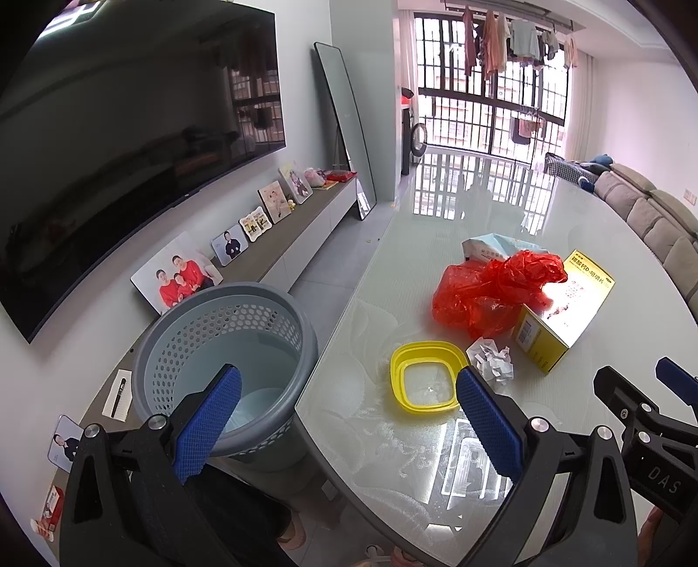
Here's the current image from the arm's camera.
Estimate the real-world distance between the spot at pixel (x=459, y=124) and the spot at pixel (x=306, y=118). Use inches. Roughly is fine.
The distance is about 105 inches.

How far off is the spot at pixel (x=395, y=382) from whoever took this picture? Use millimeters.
Somewhere near 222 millimeters.

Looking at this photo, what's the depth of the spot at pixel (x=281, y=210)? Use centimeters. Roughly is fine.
Its depth is about 129 centimeters.

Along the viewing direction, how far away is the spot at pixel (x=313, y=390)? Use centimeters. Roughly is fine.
Looks like 23 centimeters.

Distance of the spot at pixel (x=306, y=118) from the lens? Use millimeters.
Close to 1516 millimeters.

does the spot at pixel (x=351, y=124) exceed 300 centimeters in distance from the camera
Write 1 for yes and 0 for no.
0

